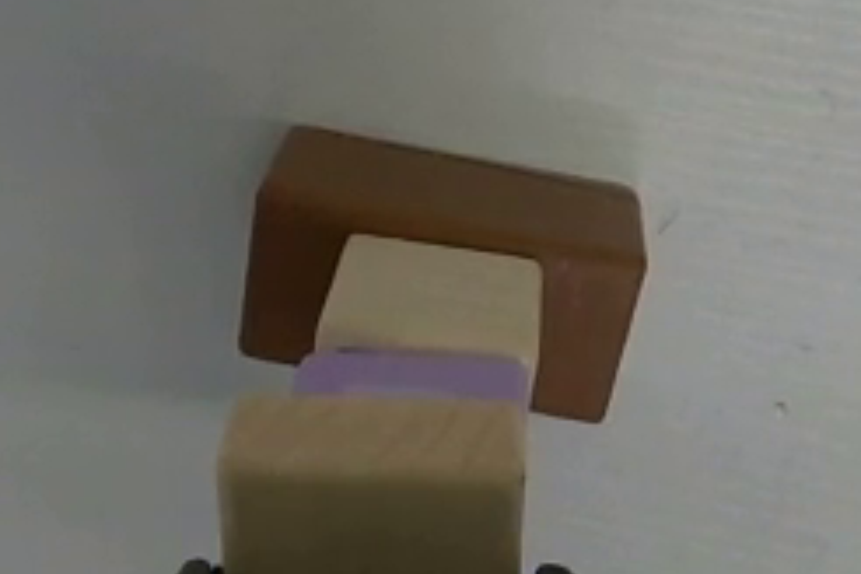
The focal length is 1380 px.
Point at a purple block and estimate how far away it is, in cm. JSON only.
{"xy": [474, 372], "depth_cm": 17.7}
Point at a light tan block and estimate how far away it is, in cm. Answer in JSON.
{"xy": [414, 295], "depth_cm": 19.3}
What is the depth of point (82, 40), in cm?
22.7
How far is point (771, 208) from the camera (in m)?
0.228
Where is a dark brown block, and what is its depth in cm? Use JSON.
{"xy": [334, 187], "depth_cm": 21.1}
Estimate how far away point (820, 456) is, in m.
0.251
